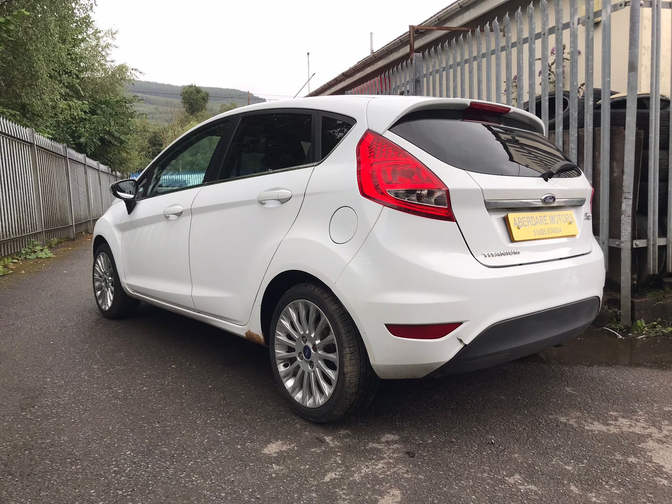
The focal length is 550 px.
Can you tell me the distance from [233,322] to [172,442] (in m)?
0.82

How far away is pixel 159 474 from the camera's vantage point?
2.31m

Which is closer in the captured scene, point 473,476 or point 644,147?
point 473,476

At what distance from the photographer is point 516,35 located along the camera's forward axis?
4.82m

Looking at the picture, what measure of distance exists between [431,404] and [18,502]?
195 centimetres

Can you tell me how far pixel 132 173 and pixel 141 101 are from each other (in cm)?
779

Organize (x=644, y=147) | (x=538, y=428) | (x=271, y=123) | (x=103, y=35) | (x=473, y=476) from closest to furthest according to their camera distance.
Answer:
(x=473, y=476), (x=538, y=428), (x=271, y=123), (x=644, y=147), (x=103, y=35)

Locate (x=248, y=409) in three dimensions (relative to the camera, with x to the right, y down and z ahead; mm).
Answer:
(-468, 844, 2959)

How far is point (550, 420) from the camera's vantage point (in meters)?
2.77

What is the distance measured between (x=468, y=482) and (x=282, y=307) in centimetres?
122

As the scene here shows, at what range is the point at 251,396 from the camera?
123 inches

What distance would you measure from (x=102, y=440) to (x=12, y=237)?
761cm

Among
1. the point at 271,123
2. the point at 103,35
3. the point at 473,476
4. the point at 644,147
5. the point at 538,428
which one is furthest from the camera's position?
the point at 103,35

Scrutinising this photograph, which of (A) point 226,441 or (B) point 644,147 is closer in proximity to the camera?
(A) point 226,441

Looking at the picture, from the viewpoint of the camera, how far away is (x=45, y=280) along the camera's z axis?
7.20 m

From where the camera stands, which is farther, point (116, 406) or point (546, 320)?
point (116, 406)

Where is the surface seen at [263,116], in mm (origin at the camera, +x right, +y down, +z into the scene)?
(-434, -813, 3316)

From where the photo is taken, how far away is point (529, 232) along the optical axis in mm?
2586

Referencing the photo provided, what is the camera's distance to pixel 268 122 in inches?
129

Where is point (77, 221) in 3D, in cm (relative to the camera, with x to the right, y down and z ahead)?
(-622, -73, 1327)

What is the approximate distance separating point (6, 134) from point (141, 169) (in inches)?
1324

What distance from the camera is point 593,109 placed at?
439cm

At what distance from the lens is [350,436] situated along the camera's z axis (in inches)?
104
